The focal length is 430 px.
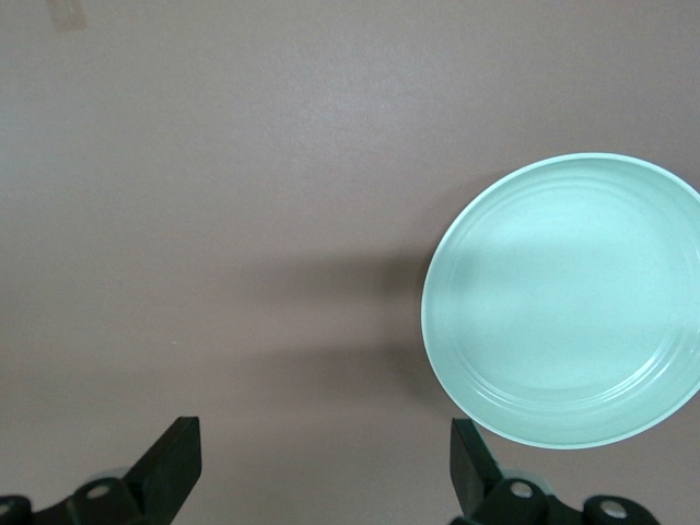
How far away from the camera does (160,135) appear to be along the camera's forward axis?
0.946 ft

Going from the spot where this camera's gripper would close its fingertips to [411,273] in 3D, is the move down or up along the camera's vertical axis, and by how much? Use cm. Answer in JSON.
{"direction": "up", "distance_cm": 5.8}

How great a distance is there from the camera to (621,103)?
267mm

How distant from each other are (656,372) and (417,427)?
170 millimetres

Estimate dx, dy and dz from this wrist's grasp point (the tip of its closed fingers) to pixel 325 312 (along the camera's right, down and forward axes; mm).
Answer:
(-10, -30, 142)

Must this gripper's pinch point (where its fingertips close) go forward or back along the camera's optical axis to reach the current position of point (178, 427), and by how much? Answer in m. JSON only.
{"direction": "back", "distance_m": 0.025}

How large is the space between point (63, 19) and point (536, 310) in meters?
0.37

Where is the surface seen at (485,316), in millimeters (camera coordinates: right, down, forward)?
(92, 34, 295)

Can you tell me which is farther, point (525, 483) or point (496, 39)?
point (496, 39)

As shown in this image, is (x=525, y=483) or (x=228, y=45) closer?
(x=525, y=483)

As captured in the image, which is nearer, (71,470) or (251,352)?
(251,352)

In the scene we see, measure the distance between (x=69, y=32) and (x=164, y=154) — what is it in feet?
0.32

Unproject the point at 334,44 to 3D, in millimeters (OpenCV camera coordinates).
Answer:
(-12, -143, 271)

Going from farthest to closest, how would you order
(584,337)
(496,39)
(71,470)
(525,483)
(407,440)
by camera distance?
(71,470)
(407,440)
(584,337)
(496,39)
(525,483)

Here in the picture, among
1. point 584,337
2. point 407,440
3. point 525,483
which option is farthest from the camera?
point 407,440

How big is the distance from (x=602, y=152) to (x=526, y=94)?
0.06m

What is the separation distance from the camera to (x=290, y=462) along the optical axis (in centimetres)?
33.1

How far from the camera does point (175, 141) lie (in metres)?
0.29

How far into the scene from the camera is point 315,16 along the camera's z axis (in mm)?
268

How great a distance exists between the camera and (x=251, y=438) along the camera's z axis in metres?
0.33

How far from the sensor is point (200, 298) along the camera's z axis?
1.015 feet

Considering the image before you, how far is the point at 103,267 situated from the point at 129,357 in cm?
7.1

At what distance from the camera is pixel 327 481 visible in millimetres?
333

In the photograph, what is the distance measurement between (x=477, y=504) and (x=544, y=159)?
0.756 feet

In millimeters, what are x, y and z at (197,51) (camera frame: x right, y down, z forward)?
(-103, -142, 277)

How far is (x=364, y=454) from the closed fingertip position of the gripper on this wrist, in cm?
18.3

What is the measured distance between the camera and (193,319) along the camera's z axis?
0.31 metres
